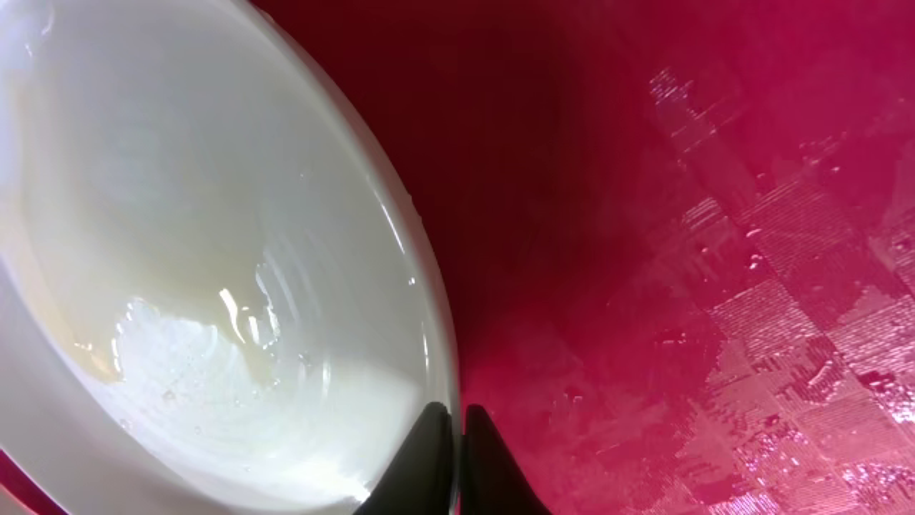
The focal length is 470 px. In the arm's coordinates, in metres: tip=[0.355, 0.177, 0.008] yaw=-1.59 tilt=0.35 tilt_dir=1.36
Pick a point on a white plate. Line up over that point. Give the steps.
White plate: pixel (226, 352)
Spot straight below the gripper: (473, 387)
Error right in the picture ≈ -0.076 m
Error up in the picture ≈ -0.008 m, after correcting for the viewing angle (in raw pixels, the point is above the landing spot)
Picture right, in the arm's axes = (cos(yaw), sin(yaw)) = (cos(-1.59), sin(-1.59)) = (-0.019, -1.000)
Picture up, in the arm's axes = (-sin(yaw), cos(yaw)) = (1.000, -0.019)
Move = error right · picture right + error up · picture up = -0.076 · (-0.019, -1.000) + (-0.008) · (1.000, -0.019) = (-0.007, 0.076) m
New position = tip + move = (0.355, 0.177) + (-0.007, 0.076) = (0.348, 0.253) m
Distance to move = √((-0.007)² + 0.076²) = 0.076 m
Lined up to begin with (within 0.02 m)? 0.076 ≥ 0.02, so no
